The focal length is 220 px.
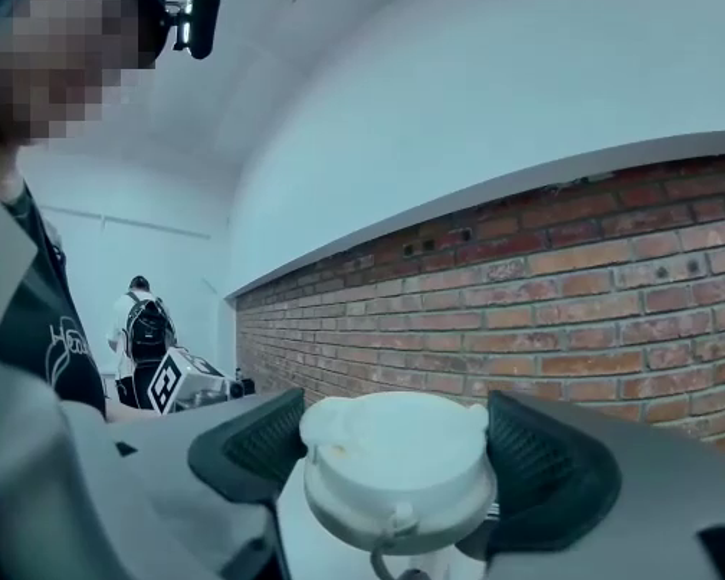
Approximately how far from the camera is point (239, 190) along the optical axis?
232.3cm

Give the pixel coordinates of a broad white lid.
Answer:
[399, 461]

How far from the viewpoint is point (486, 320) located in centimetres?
47.7

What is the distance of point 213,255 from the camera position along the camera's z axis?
7.723ft

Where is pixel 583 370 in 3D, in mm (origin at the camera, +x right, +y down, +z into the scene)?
(453, 178, 302)

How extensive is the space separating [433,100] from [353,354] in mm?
894

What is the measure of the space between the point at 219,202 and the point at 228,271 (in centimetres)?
101.2

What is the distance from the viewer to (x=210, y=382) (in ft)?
0.71

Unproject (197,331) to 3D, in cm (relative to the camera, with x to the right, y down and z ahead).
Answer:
(-181.9, 46.1, 214.1)

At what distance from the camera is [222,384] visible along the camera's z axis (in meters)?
0.23

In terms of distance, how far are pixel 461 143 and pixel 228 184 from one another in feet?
10.10

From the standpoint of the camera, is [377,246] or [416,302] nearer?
[416,302]

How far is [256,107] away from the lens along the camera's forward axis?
1663 millimetres

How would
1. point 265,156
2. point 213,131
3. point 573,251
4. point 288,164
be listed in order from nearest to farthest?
point 573,251 → point 288,164 → point 265,156 → point 213,131

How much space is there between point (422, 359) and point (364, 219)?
44.7 cm

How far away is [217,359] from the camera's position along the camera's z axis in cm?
220.1

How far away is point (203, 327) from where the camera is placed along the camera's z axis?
7.176ft

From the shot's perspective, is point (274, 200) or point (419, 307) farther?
point (274, 200)
